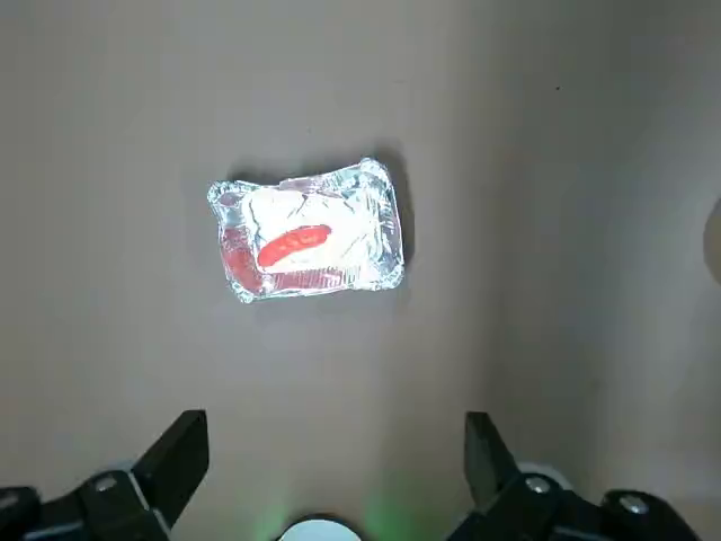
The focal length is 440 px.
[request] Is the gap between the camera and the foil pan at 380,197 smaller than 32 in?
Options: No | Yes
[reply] Yes
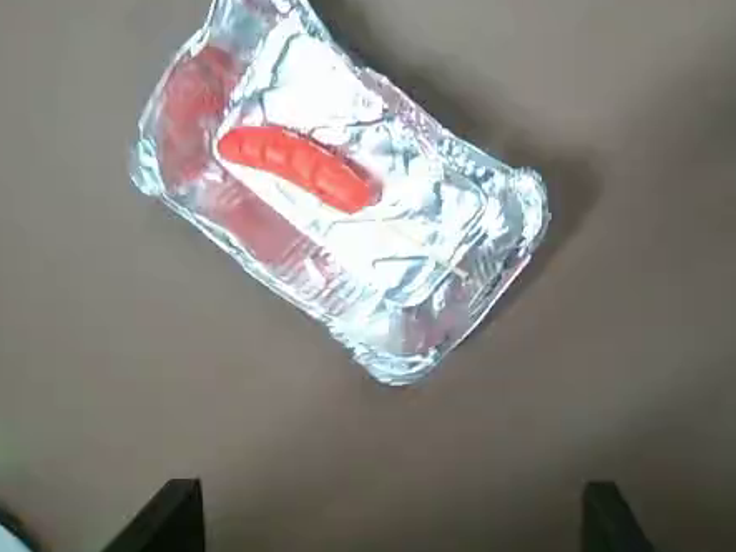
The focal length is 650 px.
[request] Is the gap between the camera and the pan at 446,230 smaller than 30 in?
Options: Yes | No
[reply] Yes
